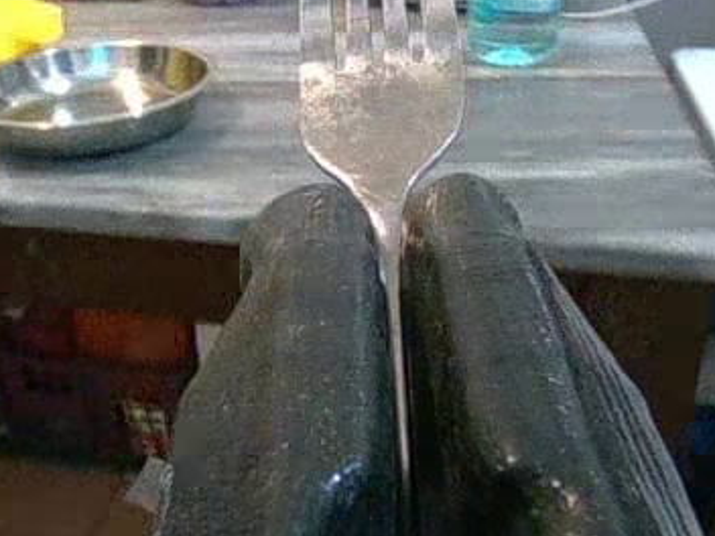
From the camera, how far is the fork near (382, 116)? A rough figure will do.

114 mm

From the camera, how far is pixel (496, 336)? A rough figure will do.

66 mm

From the camera, how far is pixel (443, 132)? A rough figure will do.

111 mm

From the camera, how far is pixel (3, 362)? A rough figure will do.

1187 mm

From the camera, how far is pixel (145, 128)? A rough figure will do.

477 mm

From the camera, how far is pixel (208, 3)? A rough figure will do.

776 mm

Estimate the distance between the camera and pixel (340, 120). A rough figure will do.

114 mm

